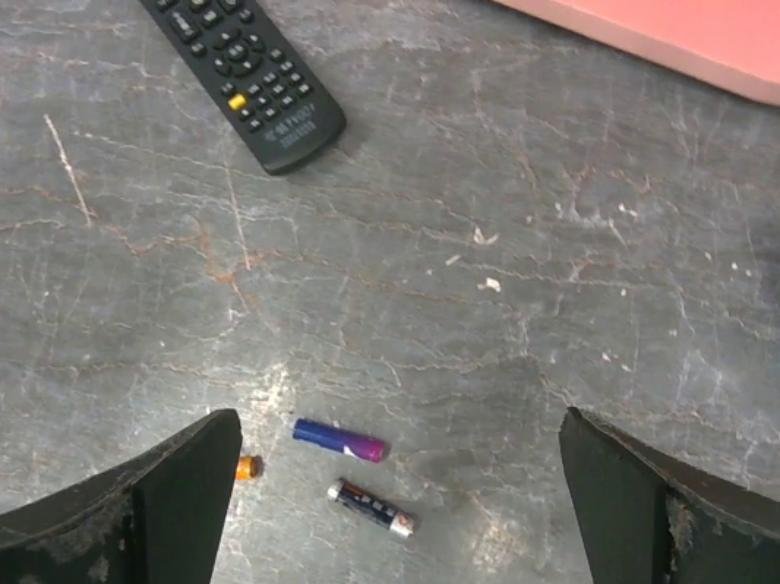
is the gripper right of the slim black remote control
A) Yes B) No
A) Yes
How far apart are the fingertips and the small purple-blue battery?
A) 23.3 inches B) 4.9 inches C) 50.9 inches D) 10.6 inches
B) 4.9 inches
Depth to the slim black remote control, please.
A) 5.5 inches B) 2.8 inches C) 10.8 inches D) 1.4 inches
C) 10.8 inches
